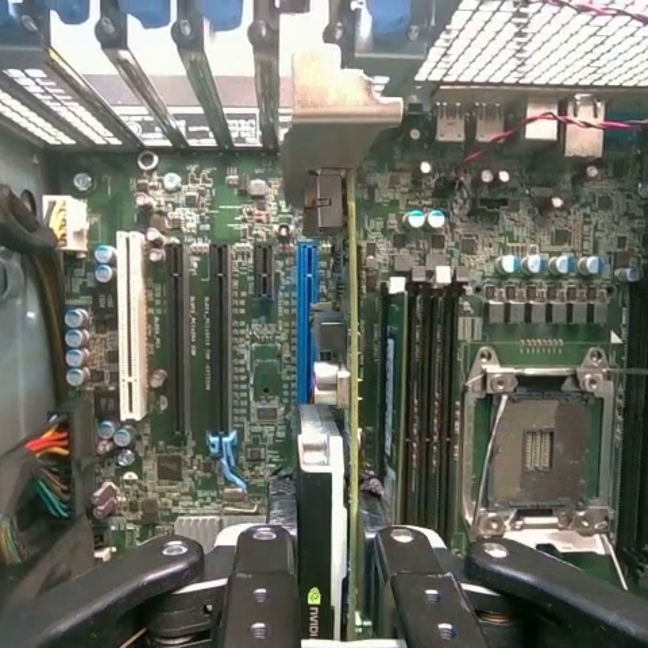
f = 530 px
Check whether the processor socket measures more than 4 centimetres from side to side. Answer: Yes
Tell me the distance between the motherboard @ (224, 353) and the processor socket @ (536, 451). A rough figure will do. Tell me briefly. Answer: Just about 16 centimetres.
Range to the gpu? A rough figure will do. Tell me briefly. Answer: Around 12 centimetres.
